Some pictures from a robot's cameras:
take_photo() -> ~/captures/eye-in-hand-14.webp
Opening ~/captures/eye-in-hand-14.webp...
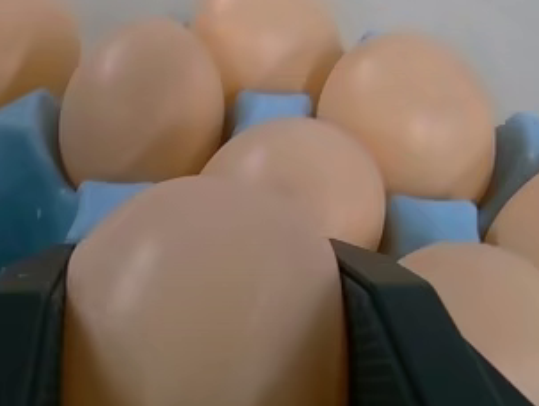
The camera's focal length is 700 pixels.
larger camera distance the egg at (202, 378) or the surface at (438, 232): the surface at (438, 232)
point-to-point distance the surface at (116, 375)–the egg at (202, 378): 0.9cm
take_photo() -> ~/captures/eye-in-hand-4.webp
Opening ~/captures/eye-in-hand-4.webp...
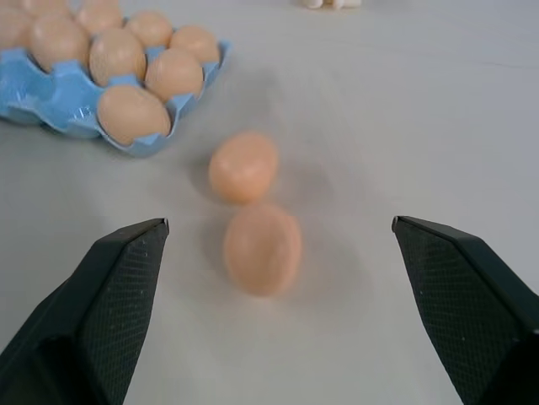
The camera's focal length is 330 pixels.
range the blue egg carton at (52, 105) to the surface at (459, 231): 28.6cm
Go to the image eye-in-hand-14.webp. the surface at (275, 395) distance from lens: 7.4cm
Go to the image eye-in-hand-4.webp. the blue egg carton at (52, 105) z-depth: 25.5cm
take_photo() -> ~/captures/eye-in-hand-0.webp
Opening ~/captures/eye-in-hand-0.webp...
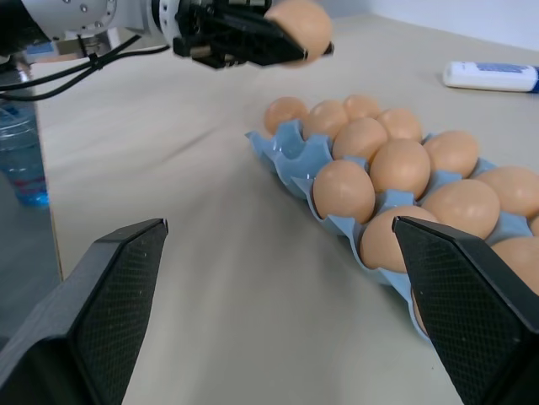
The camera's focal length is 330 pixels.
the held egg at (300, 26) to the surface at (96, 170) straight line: 24.4cm
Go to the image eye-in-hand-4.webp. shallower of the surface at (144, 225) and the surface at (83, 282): the surface at (83, 282)
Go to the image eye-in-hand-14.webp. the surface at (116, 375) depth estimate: 7.2cm
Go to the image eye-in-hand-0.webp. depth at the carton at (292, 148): 32.0cm
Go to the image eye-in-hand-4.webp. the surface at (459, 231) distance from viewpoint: 8.2cm
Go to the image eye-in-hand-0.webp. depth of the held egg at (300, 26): 21.3cm
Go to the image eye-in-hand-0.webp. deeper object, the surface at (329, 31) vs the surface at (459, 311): the surface at (329, 31)
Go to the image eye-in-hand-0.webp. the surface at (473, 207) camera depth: 20.7cm
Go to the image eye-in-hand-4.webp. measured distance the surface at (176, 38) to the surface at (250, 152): 14.9cm
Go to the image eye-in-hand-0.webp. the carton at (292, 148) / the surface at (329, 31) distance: 11.5cm
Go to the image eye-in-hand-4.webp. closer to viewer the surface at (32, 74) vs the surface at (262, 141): the surface at (262, 141)
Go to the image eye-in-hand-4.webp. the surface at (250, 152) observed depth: 21.4cm
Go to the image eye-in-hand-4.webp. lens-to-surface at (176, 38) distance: 28.8cm
